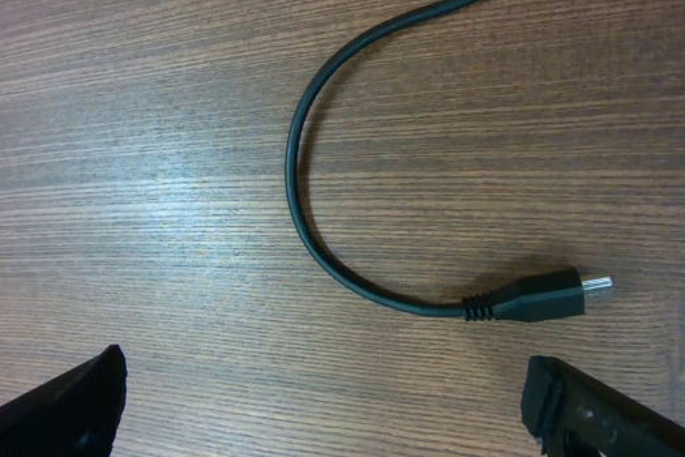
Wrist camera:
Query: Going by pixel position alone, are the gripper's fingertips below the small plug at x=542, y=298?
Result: Yes.
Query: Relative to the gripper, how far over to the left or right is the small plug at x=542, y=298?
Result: Right by 0.076 meters.
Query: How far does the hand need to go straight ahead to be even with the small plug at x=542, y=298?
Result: 0.056 meters.
